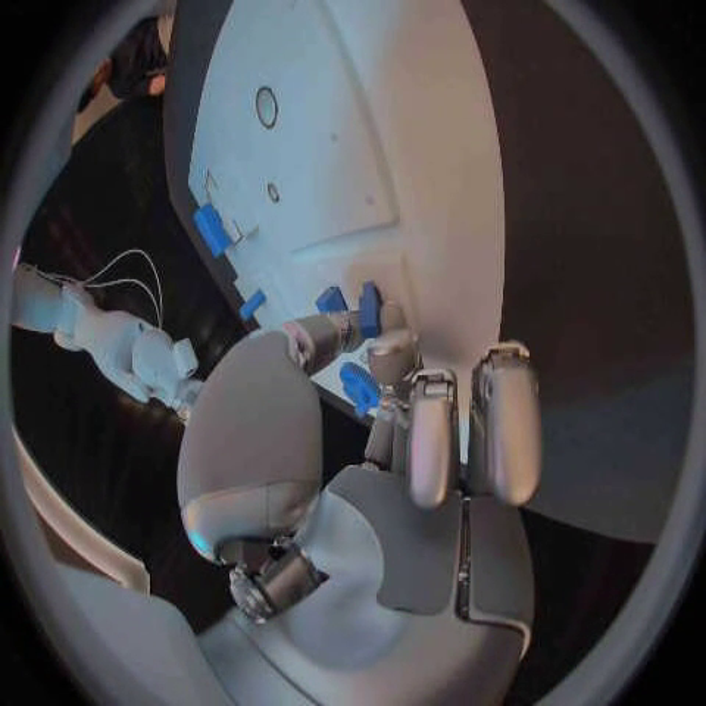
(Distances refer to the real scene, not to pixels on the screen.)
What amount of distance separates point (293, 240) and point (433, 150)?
116 mm

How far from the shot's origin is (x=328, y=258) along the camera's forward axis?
14.3 cm

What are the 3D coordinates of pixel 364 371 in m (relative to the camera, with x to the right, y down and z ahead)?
(0.009, 0.015, 0.219)

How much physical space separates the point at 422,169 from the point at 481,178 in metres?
0.027

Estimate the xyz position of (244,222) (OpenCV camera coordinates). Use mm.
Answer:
(-110, -104, 165)

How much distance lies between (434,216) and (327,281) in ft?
0.313

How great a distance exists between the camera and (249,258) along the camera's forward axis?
0.233 m

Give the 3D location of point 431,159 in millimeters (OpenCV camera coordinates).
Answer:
(34, -69, 70)

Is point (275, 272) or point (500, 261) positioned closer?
point (500, 261)

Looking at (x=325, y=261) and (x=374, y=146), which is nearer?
(x=374, y=146)

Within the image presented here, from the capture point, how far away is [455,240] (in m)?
0.087

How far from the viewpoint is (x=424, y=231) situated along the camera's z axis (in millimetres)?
94

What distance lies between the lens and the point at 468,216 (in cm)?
7.6

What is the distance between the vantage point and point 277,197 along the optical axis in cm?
12.7

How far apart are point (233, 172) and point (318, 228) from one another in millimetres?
112

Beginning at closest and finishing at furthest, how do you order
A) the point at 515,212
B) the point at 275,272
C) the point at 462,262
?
1. the point at 515,212
2. the point at 462,262
3. the point at 275,272

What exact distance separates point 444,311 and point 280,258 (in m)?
0.159

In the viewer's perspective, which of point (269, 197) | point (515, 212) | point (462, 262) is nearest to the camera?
point (515, 212)

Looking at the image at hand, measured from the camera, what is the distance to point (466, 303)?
0.103 meters

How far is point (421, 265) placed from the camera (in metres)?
0.107

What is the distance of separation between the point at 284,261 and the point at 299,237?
0.170 ft

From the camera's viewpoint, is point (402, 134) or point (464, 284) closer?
point (402, 134)

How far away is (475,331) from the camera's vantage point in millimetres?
110
